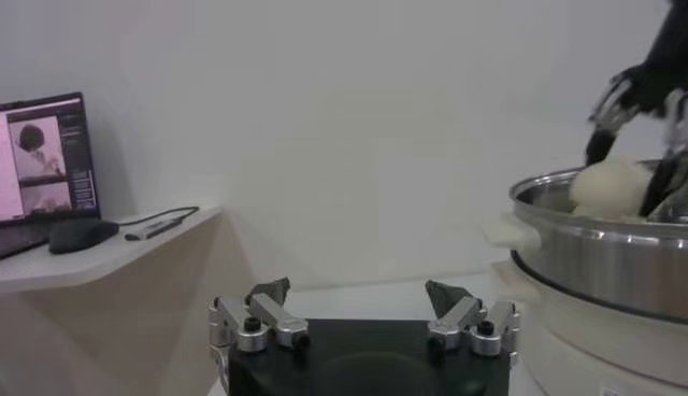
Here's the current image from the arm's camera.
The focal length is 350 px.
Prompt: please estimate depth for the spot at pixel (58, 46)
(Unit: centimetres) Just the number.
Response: 71.5

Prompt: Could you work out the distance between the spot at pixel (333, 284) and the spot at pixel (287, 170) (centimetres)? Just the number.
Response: 25.4

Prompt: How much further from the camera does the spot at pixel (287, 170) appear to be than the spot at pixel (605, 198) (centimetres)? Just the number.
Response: 35.9

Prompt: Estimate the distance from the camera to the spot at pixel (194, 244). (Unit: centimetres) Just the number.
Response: 75.9

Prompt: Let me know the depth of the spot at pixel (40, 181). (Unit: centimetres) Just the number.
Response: 71.2

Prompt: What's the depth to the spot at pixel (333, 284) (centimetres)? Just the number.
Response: 73.8

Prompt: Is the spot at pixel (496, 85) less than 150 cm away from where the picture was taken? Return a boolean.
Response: True

